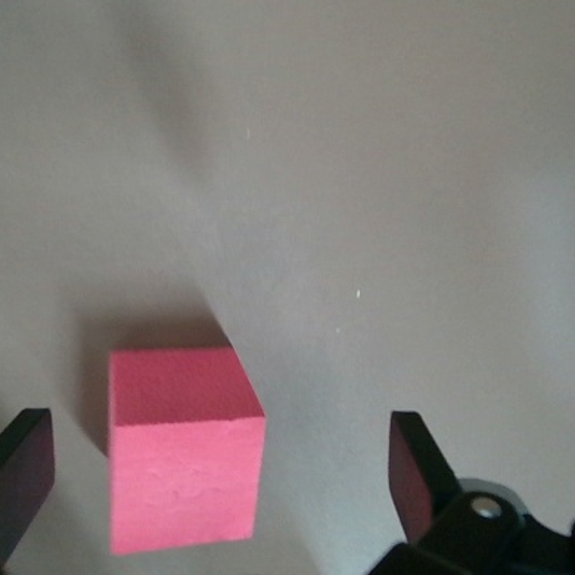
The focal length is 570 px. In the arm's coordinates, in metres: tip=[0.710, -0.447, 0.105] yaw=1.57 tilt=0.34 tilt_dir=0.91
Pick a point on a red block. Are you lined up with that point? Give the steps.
Red block: at (187, 416)
Where the gripper would land: (169, 296)
Error right in the image ~ -0.002 m
Error up in the image ~ -0.028 m
Image right, in the arm's axes = (cos(yaw), sin(yaw)) = (cos(1.57), sin(1.57)) = (0.001, 1.000)
Image up, in the arm's axes = (-sin(yaw), cos(yaw)) = (-1.000, 0.001)
Move = error right * image right + error up * image up = -0.002 * (0.001, 1.000) + (-0.028) * (-1.000, 0.001) = (0.028, -0.002) m
New position = tip + move = (0.710, -0.447) + (0.028, -0.002) = (0.738, -0.449) m
Distance to move = sqrt(0.028**2 + (-0.002)**2) = 0.028 m
Lined up (within 0.02 m)? 0.028 >= 0.02, so no
